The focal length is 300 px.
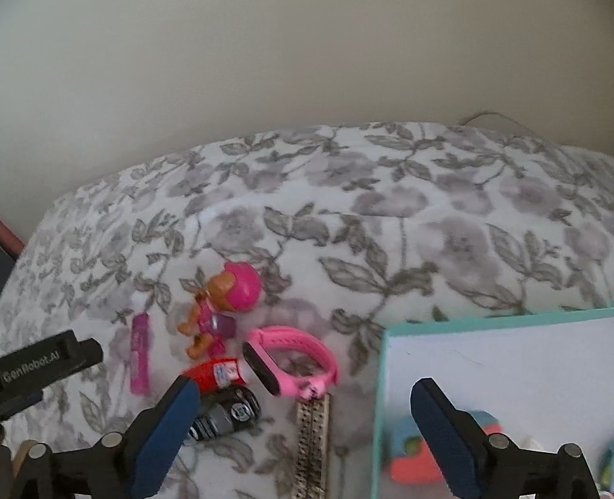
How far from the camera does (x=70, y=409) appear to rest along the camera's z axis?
0.707 feet

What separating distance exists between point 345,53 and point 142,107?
0.352 metres

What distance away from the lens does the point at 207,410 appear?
0.164 metres

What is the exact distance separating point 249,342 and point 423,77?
15.04 inches

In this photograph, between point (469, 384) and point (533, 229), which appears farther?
point (533, 229)

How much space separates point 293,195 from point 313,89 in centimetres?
18.6

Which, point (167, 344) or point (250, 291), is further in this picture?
point (167, 344)

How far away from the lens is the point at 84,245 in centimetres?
39.2

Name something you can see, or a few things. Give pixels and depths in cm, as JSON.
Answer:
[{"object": "teal-rimmed tray", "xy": [545, 374], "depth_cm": 14.5}, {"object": "perforated strip", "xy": [312, 452], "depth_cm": 15.0}]

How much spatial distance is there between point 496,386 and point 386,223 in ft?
0.530

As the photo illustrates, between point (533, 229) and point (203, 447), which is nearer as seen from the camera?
point (203, 447)

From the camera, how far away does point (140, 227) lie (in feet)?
1.186

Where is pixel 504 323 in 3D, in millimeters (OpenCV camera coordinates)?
(130, 43, 158)

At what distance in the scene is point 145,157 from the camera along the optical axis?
50.9cm

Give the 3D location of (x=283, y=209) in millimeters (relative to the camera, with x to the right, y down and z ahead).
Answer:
(-23, -41, 300)

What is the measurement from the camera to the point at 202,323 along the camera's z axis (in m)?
0.216

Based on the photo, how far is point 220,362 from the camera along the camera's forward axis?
19.9 cm

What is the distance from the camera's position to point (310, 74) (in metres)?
0.360
